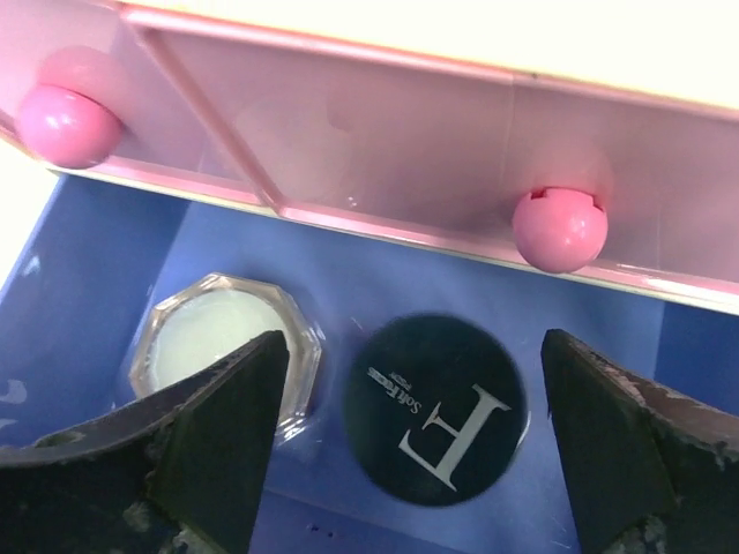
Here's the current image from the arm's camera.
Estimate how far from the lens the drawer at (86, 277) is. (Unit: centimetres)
The camera is separated from the drawer at (86, 277) by 19.1 centimetres.
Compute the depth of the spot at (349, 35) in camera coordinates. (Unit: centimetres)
The distance from the camera to the spot at (349, 35) is 7.2 centimetres.
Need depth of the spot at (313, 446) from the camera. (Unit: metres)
Relative to the camera, the spot at (313, 446) sits at a depth of 0.202 metres.
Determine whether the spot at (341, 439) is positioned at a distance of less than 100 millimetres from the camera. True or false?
false
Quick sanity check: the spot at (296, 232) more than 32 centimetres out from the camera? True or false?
false
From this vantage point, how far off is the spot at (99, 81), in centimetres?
From the lens, the spot at (99, 81) is about 10.7 centimetres away.
